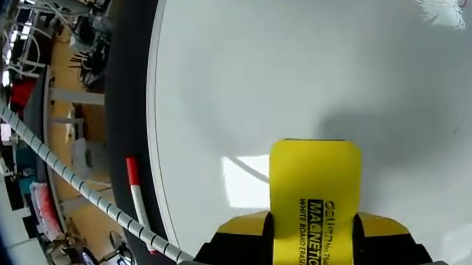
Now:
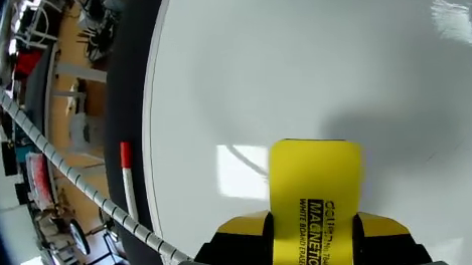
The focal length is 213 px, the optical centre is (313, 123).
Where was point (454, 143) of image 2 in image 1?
[456, 121]
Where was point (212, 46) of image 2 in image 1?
[213, 52]
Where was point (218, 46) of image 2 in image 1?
[219, 51]
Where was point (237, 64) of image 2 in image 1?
[239, 67]
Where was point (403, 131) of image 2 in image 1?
[407, 115]
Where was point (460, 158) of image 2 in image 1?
[463, 135]
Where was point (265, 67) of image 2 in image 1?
[267, 67]
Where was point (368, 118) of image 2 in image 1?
[373, 106]
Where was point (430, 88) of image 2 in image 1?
[427, 72]
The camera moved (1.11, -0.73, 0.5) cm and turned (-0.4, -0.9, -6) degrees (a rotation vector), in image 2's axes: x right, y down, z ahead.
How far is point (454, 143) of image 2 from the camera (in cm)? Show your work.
Same point in image 1: (456, 121)
Lens distortion: too large to triangulate
Estimated depth ≈ 18.6 cm
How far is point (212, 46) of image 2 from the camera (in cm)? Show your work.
Same point in image 1: (213, 52)
Lens distortion: too large to triangulate
Estimated depth ≈ 20.1 cm
